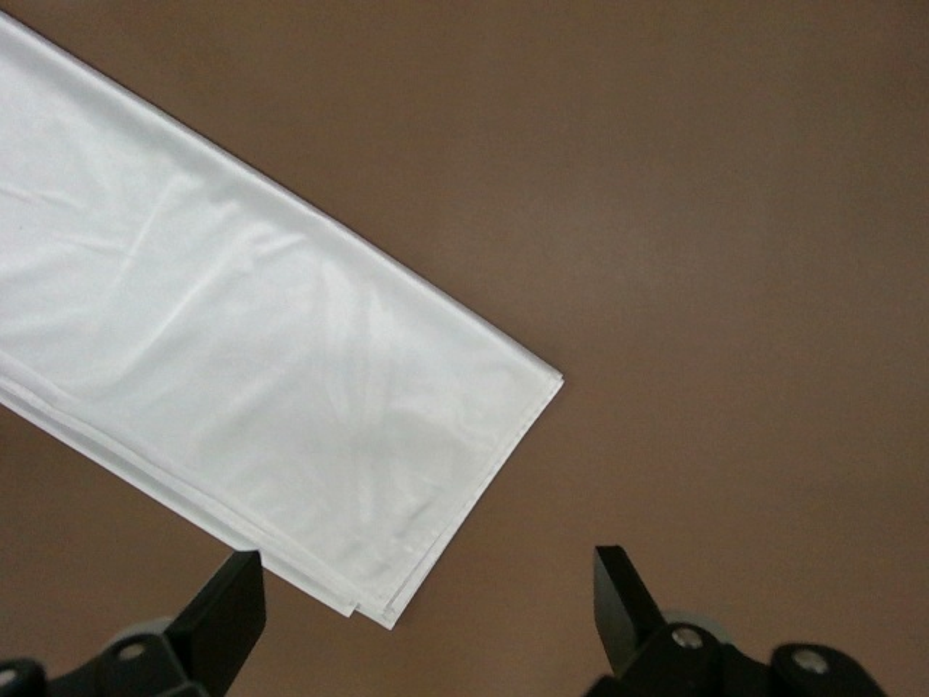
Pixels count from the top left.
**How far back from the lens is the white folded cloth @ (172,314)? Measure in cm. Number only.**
59.1

